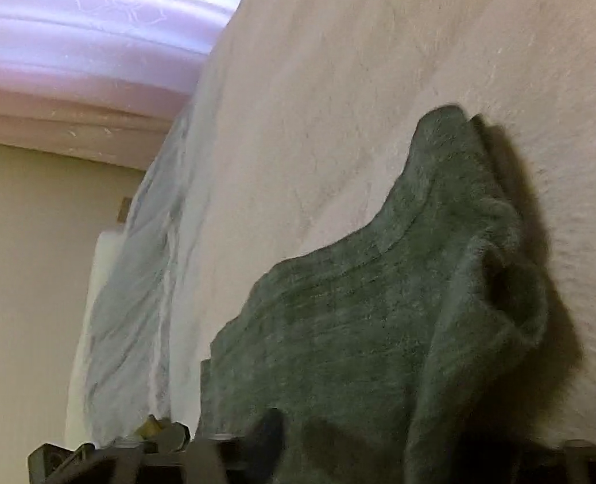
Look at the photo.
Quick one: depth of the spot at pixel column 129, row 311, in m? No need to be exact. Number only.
0.90
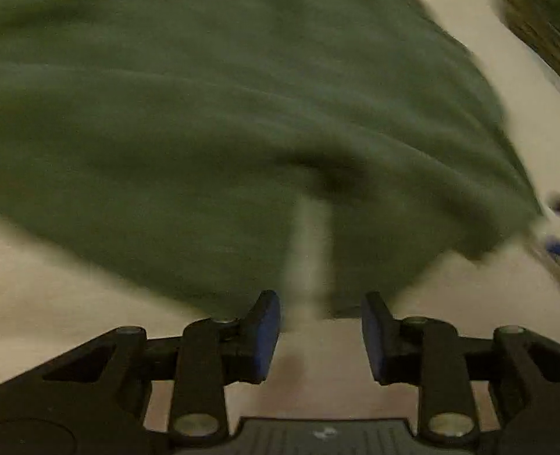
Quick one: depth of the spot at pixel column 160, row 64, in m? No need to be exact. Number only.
0.25
